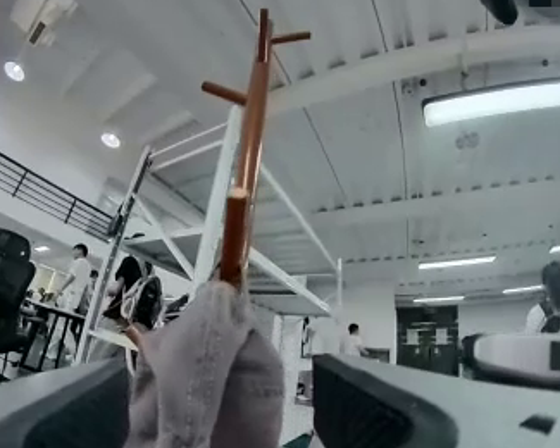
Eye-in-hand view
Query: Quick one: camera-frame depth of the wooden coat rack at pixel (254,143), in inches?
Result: 13.1 in.
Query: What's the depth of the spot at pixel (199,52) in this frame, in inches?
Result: 64.0 in.
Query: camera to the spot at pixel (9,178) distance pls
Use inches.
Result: 141.2 in.
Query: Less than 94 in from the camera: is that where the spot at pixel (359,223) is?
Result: No.
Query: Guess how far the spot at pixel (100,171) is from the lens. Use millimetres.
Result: 5701 mm.
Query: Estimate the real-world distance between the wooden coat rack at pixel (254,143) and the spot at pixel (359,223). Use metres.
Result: 3.399 m.
